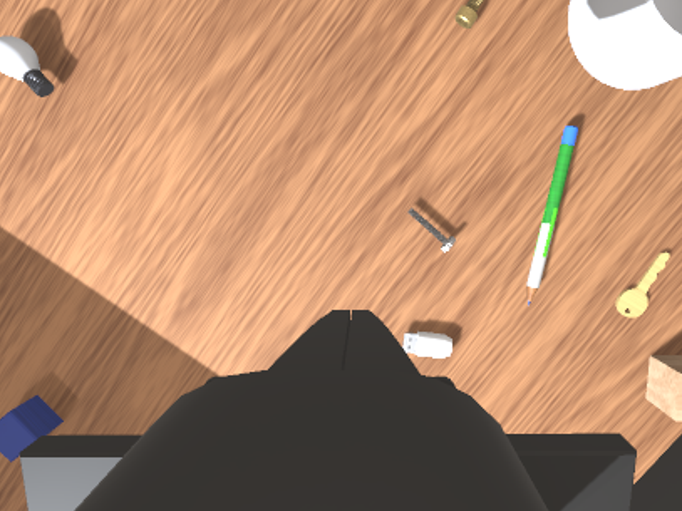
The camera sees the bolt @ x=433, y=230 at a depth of 30 cm.
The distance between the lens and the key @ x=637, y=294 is 30 cm.
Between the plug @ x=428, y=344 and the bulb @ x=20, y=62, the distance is 31 cm.
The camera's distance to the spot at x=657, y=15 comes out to 21 cm.
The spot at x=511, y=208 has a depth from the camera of 30 cm.
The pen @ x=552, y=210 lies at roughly 29 cm from the camera.
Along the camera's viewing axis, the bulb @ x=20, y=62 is 29 cm out.
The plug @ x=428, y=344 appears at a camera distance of 31 cm.
